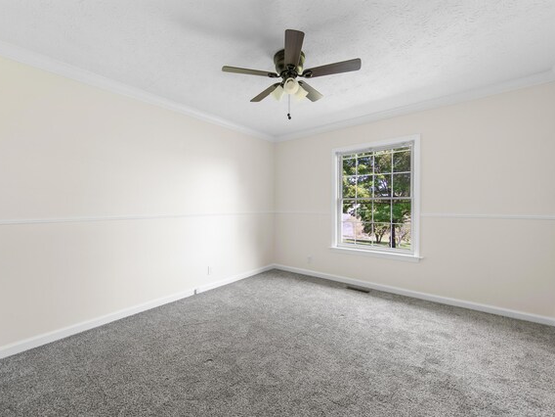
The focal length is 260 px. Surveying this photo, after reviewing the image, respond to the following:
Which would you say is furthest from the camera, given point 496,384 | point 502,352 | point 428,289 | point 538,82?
point 428,289

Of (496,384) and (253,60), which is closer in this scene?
(496,384)

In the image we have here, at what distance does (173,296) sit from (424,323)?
9.75 feet

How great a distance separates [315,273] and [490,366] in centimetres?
267

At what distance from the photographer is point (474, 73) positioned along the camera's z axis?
277cm

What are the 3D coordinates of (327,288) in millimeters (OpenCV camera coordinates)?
(747, 1198, 3980)

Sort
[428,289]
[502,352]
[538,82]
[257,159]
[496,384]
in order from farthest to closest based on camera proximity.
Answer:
1. [257,159]
2. [428,289]
3. [538,82]
4. [502,352]
5. [496,384]

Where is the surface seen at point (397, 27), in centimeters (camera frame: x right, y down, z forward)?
(91, -138, 205)

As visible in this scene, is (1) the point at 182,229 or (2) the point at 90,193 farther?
(1) the point at 182,229

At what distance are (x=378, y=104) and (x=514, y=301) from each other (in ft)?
9.15

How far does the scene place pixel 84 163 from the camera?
2.59 metres

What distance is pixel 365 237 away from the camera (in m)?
4.21

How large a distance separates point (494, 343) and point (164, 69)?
4.06 meters

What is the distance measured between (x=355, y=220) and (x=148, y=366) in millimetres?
3396

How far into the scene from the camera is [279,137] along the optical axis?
16.5 feet

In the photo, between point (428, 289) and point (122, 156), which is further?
point (428, 289)

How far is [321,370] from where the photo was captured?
2.03 m

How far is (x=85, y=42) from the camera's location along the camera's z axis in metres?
2.13

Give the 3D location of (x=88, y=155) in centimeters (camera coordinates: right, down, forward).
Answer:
(-194, -55, 261)

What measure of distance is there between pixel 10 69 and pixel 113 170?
1127mm

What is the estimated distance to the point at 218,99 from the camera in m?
3.30

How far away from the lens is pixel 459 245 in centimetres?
332

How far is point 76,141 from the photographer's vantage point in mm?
2527
